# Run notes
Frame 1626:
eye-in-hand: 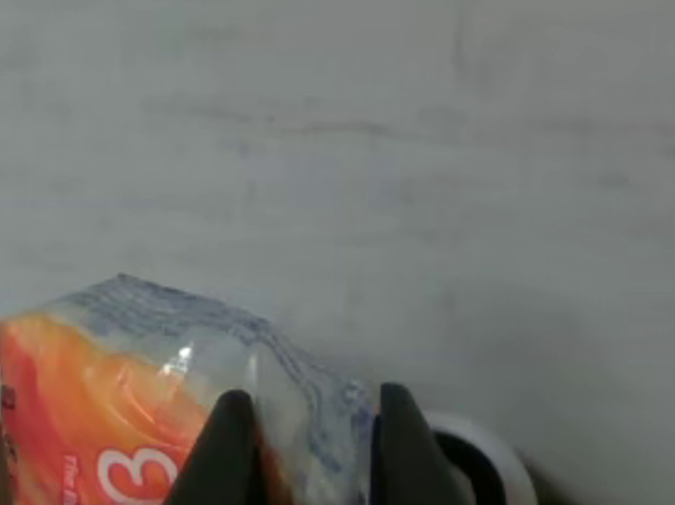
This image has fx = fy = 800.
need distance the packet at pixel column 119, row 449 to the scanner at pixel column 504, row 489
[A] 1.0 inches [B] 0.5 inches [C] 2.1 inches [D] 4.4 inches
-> D
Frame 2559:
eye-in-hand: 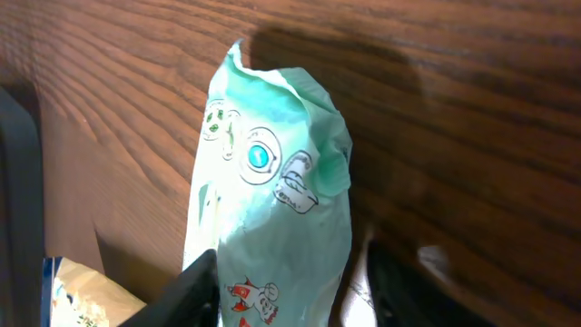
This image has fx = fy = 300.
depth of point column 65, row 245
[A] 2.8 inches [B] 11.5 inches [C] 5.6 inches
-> B
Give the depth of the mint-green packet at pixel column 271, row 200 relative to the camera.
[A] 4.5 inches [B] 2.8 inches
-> B
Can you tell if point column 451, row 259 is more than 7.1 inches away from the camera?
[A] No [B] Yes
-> A
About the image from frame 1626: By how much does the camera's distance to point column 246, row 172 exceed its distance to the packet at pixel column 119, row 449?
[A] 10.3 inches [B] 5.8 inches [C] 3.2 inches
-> B
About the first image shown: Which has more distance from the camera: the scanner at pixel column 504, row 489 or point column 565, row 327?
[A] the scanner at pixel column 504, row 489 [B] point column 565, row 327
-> B
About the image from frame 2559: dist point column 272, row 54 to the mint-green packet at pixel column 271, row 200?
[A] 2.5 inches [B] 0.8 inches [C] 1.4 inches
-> A
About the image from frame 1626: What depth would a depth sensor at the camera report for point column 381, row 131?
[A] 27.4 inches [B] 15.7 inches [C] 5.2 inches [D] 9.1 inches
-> D
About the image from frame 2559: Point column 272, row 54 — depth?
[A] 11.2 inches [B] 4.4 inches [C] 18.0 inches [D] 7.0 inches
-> B
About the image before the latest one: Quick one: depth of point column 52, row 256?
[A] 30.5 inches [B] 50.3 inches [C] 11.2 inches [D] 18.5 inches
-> C
